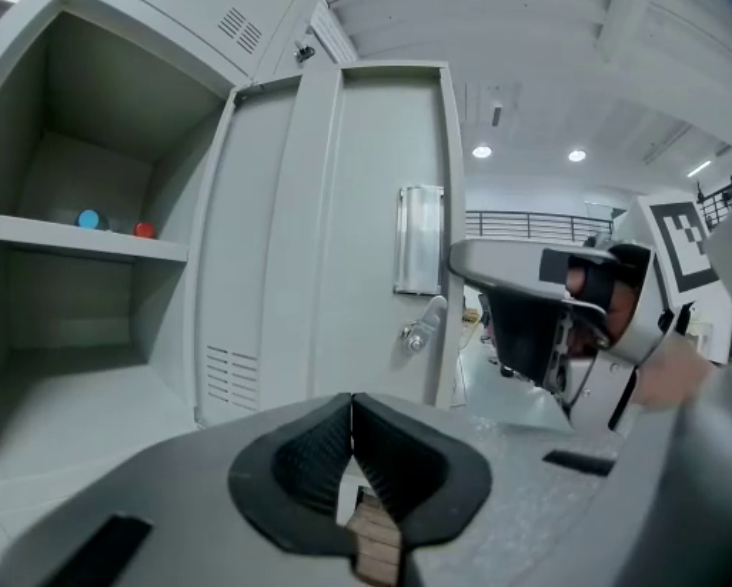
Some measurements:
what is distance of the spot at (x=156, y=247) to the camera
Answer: about 17.4 centimeters
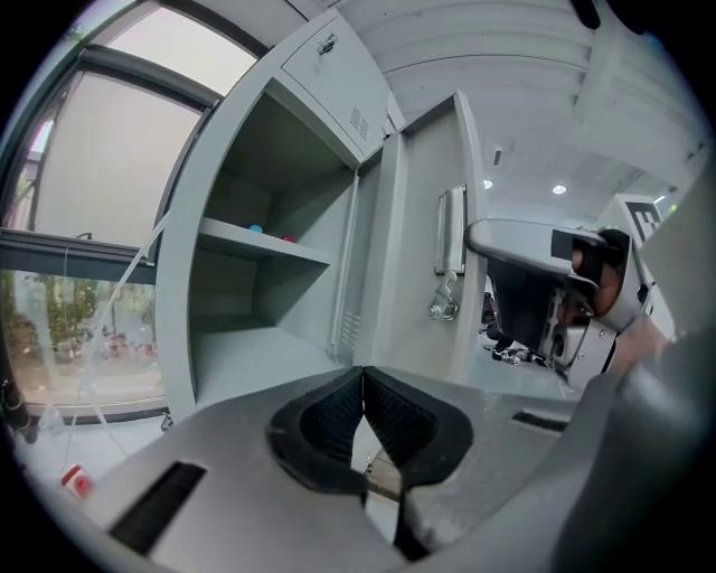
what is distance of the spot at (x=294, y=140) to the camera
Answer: about 27.0 centimeters
